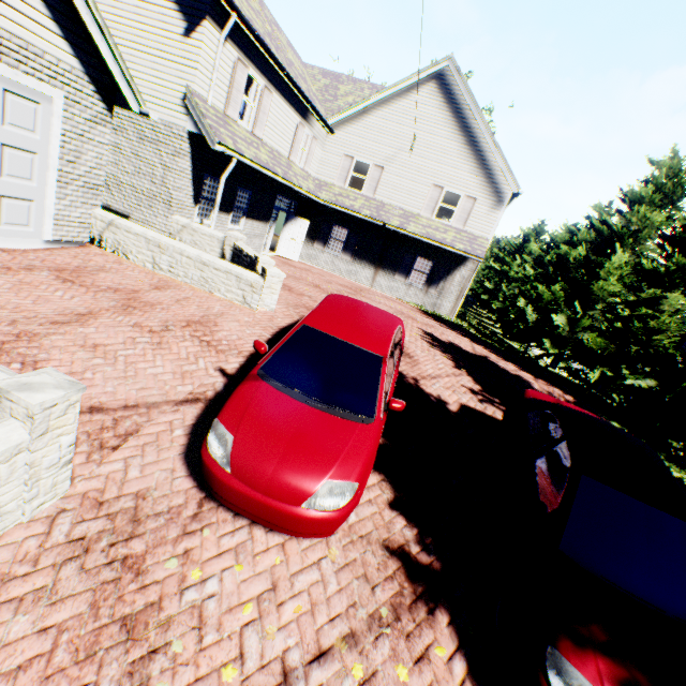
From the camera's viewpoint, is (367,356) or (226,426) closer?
(226,426)

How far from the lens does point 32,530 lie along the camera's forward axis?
3.16 meters

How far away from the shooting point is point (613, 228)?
58.5 ft

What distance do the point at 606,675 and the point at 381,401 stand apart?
2.99 metres

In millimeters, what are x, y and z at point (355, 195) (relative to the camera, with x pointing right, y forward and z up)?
(662, 18422, 7916)

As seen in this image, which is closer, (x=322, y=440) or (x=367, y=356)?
(x=322, y=440)

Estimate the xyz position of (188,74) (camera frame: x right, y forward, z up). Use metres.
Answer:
(-4.31, 9.55, 7.48)

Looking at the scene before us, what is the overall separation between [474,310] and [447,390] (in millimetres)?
42621

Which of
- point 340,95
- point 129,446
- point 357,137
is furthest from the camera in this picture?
point 340,95

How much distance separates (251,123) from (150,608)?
14047 millimetres

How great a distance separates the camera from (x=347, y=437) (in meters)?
3.94

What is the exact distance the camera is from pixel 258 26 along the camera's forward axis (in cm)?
1158

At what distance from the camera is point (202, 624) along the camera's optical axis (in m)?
2.93

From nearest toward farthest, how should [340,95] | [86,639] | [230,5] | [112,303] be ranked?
[86,639] < [112,303] < [230,5] < [340,95]

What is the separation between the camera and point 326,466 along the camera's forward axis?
11.9 ft

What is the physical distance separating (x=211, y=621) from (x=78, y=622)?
1.01 metres

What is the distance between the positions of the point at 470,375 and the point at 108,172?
1261cm

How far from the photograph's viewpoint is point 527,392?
6.27 m

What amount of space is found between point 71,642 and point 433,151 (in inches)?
787

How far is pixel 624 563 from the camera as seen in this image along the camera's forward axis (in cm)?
334

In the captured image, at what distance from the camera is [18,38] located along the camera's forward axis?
593cm

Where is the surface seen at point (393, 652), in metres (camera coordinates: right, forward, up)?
(0.47, 3.17, -2.86)

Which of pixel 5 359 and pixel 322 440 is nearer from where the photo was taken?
pixel 322 440
